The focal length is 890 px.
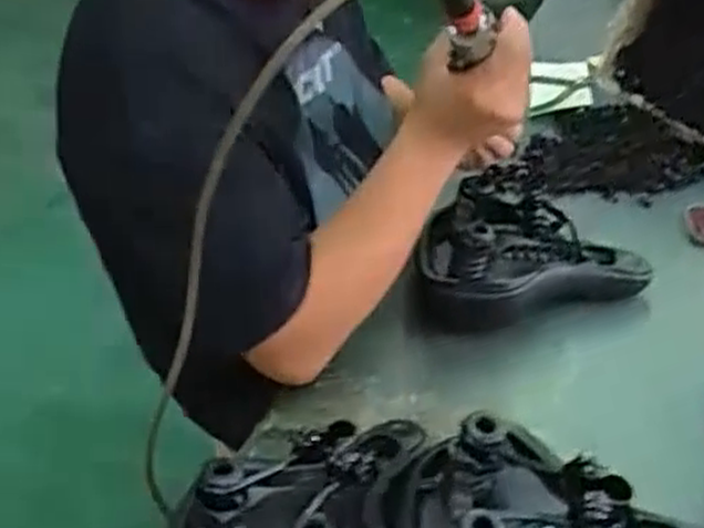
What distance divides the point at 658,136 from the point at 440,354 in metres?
0.487

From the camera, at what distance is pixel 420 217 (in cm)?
90.4

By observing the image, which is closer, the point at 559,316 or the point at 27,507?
the point at 559,316

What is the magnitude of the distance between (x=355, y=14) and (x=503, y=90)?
0.824 feet

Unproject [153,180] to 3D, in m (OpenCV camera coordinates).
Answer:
(-0.183, -0.076, 0.807)

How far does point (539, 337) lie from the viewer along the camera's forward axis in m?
0.963

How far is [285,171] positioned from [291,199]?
37mm

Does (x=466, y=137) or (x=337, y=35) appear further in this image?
(x=337, y=35)

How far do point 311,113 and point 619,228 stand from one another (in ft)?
1.342

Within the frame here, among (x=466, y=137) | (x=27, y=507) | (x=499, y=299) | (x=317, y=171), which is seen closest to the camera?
(x=466, y=137)

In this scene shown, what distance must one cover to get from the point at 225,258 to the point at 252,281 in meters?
0.044

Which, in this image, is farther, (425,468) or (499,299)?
(499,299)

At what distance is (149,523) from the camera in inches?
64.51

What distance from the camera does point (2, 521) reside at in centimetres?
169.6

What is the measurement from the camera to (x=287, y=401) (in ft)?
2.970

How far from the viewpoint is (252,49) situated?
899mm

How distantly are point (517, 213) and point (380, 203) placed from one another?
0.170m

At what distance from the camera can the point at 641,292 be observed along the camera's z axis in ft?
3.209

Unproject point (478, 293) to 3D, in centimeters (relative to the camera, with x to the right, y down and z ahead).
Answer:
(13.4, 3.1, 94.6)

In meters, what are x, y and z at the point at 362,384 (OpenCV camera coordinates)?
(0.011, 0.126, 0.931)

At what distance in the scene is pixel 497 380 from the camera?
953mm

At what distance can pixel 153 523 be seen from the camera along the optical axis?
1637mm

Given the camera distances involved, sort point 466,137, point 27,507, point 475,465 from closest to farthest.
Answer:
point 475,465
point 466,137
point 27,507
